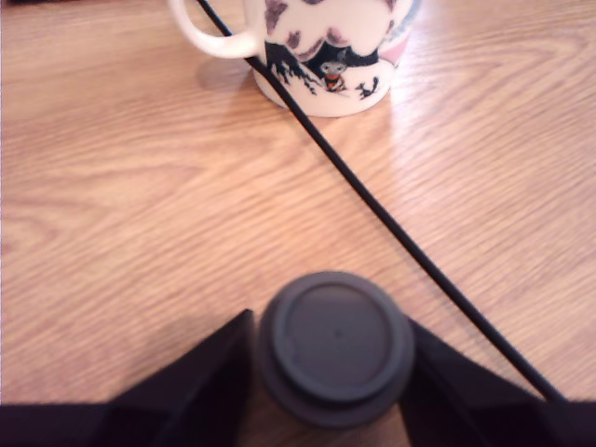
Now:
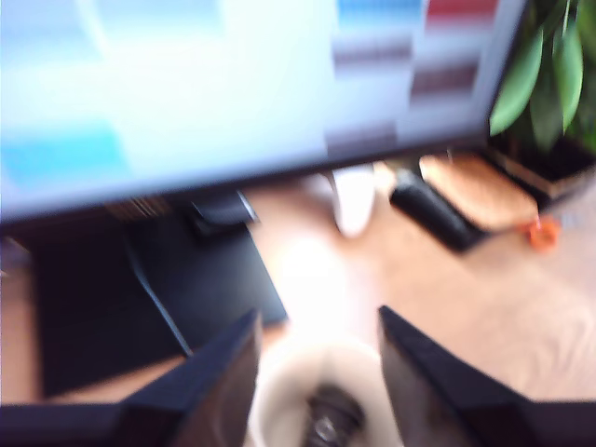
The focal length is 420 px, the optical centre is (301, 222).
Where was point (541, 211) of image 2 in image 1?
out of view
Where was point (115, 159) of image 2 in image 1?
out of view
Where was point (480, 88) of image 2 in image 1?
out of view
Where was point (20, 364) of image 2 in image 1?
out of view
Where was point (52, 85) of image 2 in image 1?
out of view
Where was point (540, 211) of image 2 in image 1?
out of view
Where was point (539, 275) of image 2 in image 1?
out of view
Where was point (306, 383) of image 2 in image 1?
out of view
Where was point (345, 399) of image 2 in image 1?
out of view
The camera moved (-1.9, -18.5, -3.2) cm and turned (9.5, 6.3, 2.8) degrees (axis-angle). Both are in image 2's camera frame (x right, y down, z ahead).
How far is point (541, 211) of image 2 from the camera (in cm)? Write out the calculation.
In image 1: out of view, so can't triangulate
Estimated depth ≈ 44.0 cm
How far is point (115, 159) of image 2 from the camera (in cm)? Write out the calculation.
In image 1: out of view, so can't triangulate
Estimated depth ≈ 21.4 cm
